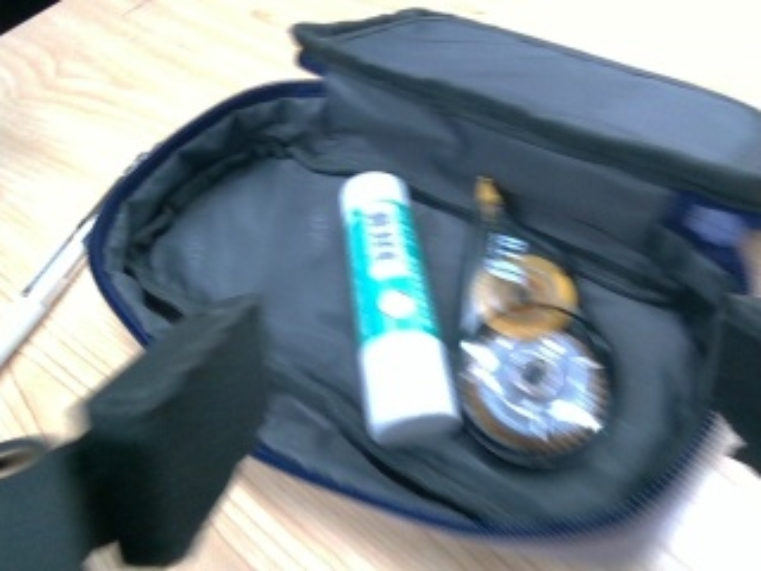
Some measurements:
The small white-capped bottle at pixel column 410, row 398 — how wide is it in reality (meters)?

0.023 meters

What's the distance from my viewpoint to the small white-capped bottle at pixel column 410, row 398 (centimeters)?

14.2 centimeters

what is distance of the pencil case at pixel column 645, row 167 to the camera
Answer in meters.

0.154 meters

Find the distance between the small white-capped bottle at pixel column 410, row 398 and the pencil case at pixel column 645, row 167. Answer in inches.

3.8 inches

